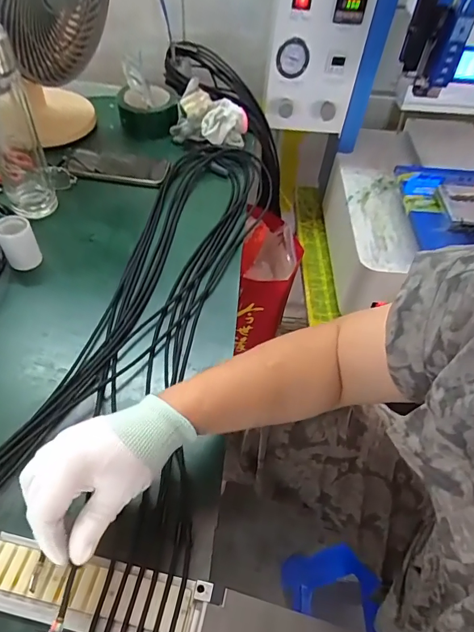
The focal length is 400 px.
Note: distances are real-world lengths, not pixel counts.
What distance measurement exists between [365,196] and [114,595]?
0.759m

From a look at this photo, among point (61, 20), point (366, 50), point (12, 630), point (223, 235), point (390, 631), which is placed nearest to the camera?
point (12, 630)

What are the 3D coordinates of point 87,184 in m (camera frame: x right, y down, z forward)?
(-0.238, -0.190, 0.683)

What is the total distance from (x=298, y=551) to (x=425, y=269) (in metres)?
0.888

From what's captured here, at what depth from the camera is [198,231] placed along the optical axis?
2.119 ft

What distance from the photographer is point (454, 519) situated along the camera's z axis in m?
0.263

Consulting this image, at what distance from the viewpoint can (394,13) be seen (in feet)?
2.764

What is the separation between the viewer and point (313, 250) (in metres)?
0.910

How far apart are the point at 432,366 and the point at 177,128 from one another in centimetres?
66.0

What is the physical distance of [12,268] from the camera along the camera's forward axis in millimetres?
543

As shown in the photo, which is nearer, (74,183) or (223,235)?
(223,235)

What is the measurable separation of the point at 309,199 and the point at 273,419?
72.7 centimetres

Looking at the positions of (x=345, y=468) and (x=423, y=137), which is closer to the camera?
(x=345, y=468)

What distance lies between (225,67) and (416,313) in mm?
750

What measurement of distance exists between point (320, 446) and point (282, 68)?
0.694m

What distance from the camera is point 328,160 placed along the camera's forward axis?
1018 mm

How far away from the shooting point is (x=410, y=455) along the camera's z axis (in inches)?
11.32

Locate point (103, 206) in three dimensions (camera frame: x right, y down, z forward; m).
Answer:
(-0.205, -0.150, 0.652)

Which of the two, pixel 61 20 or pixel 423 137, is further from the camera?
pixel 423 137

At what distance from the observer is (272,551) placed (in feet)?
3.024

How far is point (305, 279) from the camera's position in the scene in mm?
840

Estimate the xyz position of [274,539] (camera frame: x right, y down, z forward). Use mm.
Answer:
(96, 578, 933)

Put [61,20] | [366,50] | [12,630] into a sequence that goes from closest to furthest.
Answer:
[12,630]
[61,20]
[366,50]
